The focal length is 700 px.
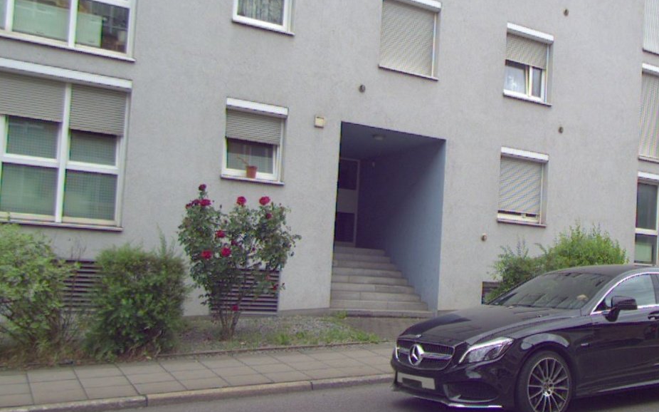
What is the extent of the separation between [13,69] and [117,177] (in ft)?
7.16

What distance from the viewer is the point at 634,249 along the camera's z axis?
58.1 ft

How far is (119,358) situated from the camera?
9.28 m

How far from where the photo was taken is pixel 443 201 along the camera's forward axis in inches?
584

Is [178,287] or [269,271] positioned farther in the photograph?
[269,271]

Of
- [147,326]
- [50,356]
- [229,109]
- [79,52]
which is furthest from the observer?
[229,109]

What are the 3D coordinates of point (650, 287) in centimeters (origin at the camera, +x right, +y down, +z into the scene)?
(373, 91, 778)

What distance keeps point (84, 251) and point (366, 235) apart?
7.63m

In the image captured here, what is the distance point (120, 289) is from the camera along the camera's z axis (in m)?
9.54

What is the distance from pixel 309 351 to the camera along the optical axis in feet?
32.2

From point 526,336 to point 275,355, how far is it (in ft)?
13.4

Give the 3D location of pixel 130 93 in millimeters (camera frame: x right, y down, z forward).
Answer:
(-3291, -1805, 12264)

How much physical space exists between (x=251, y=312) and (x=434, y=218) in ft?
14.8

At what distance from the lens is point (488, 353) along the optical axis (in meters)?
6.97

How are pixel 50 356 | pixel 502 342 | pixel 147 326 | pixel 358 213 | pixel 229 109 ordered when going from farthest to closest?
pixel 358 213 > pixel 229 109 > pixel 147 326 > pixel 50 356 > pixel 502 342

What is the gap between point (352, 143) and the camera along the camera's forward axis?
17.0m

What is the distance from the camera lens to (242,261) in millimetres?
11035

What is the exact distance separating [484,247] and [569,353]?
29.3 feet

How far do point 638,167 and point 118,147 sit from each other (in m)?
12.5

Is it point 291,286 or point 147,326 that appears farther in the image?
point 291,286

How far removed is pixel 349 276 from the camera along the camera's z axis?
15.2m

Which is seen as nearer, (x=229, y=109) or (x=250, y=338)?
(x=250, y=338)

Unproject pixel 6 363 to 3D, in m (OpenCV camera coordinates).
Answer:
(-3.81, 1.82, 8.74)
